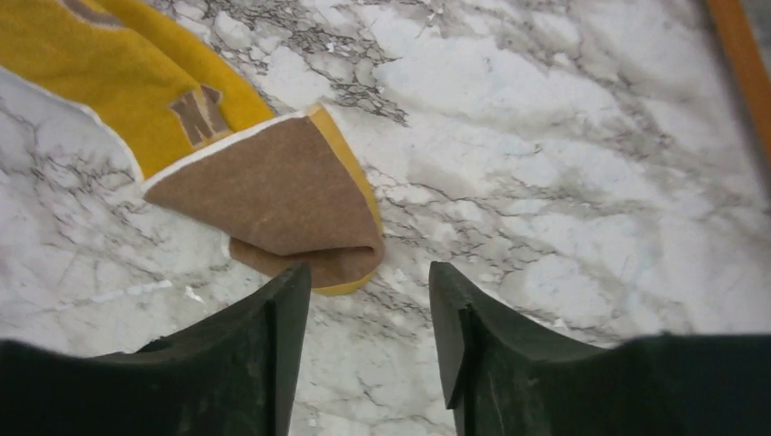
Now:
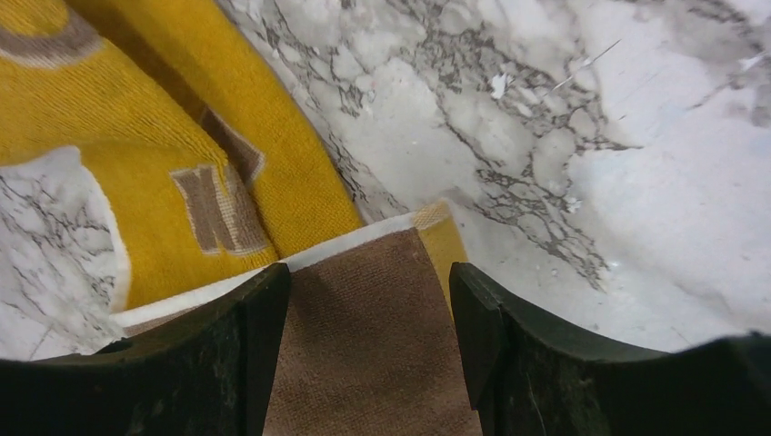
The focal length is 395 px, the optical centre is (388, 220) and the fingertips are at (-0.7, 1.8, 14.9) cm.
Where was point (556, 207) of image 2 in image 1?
[373, 92]
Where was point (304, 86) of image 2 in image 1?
[236, 67]
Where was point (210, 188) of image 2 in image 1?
[193, 103]
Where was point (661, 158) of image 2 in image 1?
[412, 60]
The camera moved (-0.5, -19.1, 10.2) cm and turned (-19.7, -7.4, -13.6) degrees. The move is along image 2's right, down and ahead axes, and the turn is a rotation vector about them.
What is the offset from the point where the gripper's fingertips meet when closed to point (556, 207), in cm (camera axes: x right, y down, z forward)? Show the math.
Same point in image 1: (373, 92)
Lens distortion: small
Corrected for the turn = (373, 92) rotated by (19.7, 7.4, 13.6) degrees = (482, -79)
Parallax in y = -79 - 207 = -286 px
Pixels from centre = -79 - 220 = -299 px
Depth = (focal length * move down - pixels from centre * move ahead) / parallax = (395 * (-19.1) - (-299) * 10.2) / (-286) = (-7544.5 - (-3049.8)) / (-286) = -4494.7 / (-286) = 15.7 cm
Right of the camera = (x - centre x) * depth / focal length = (556 - 388) * 15.7 / 395 = 6.7 cm
Down from the camera = (y - centre y) * depth / focal length = (207 - 220) * 15.7 / 395 = -0.5 cm
From the fingertips = (right, down, depth) - fingertips = (6.7, -0.5, 15.7) - (-0.7, 1.8, 14.9) = (7.4, -2.3, 0.8) cm
Between the fingers? no
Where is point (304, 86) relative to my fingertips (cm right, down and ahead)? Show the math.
Same point in image 1: (236, 67)
Lens distortion: small
Corrected for the turn = (236, 67) rotated by (19.7, 7.4, 13.6) degrees = (329, -145)
Parallax in y = -145 - 86 = -231 px
Pixels from centre = -145 - 220 = -365 px
Depth = (focal length * move down - pixels from centre * move ahead) / parallax = (395 * (-19.1) - (-365) * 10.2) / (-231) = (-7544.5 - (-3723)) / (-231) = -3821.5 / (-231) = 16.5 cm
Right of the camera = (x - centre x) * depth / focal length = (304 - 388) * 16.5 / 395 = -3.5 cm
Down from the camera = (y - centre y) * depth / focal length = (86 - 220) * 16.5 / 395 = -5.6 cm
From the fingertips = (right, down, depth) - fingertips = (-3.5, -5.6, 16.5) - (-0.7, 1.8, 14.9) = (-2.8, -7.4, 1.6) cm
Between the fingers? no
